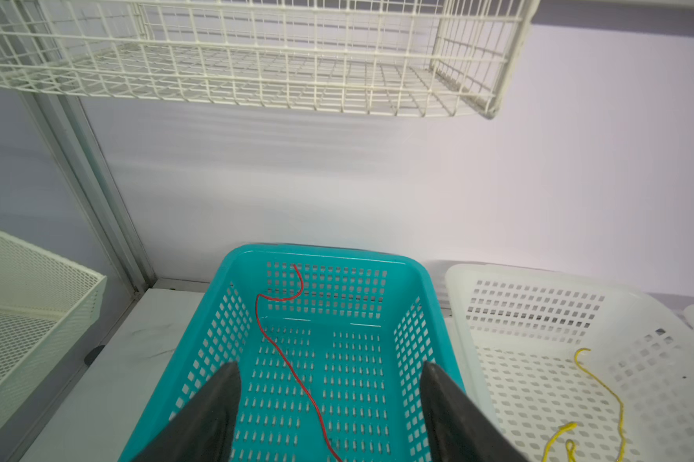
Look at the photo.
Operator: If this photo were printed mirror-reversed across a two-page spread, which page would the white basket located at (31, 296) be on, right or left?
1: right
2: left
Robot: 1
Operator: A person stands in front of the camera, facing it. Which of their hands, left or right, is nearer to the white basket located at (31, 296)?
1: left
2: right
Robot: 2
